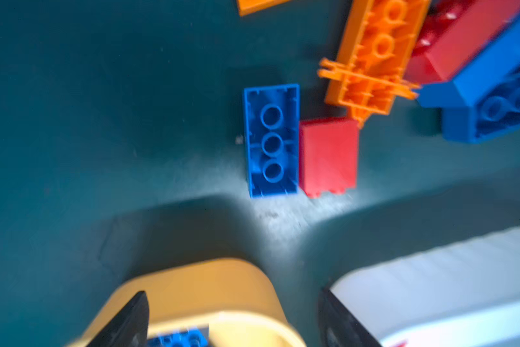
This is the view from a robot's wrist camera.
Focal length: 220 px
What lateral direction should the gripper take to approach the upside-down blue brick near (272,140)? Right.
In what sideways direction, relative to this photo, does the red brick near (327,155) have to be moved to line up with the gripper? Left.
